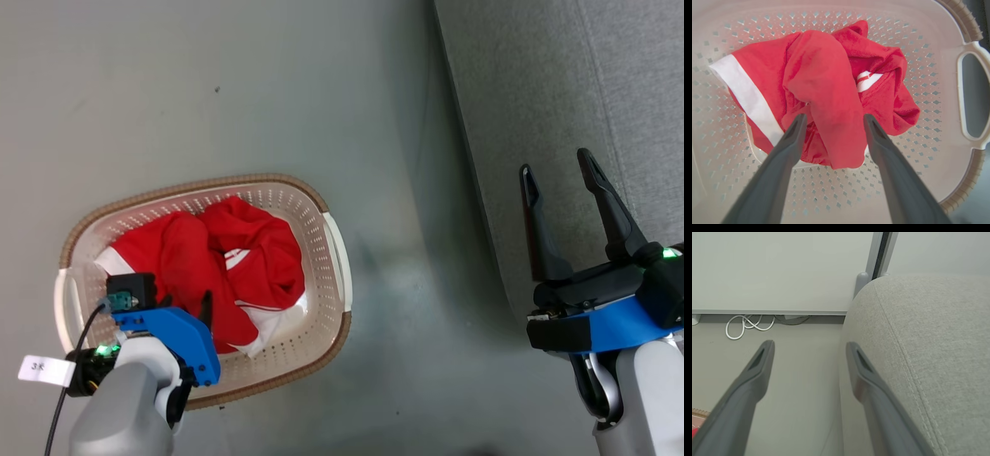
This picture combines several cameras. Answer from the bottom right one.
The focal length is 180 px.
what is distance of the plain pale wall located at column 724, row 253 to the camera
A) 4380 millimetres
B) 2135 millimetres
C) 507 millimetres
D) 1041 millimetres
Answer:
C)
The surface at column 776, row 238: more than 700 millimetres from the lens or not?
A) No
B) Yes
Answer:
A)
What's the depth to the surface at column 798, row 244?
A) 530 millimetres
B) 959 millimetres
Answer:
A)
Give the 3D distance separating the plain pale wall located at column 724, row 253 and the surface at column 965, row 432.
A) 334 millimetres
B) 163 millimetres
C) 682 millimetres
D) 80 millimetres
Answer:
C)
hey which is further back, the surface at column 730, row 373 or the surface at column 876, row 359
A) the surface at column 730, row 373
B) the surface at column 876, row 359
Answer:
A)
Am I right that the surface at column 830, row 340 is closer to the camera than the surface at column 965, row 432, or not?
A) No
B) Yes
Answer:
A)
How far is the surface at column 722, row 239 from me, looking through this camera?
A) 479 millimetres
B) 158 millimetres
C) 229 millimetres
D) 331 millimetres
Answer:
A)
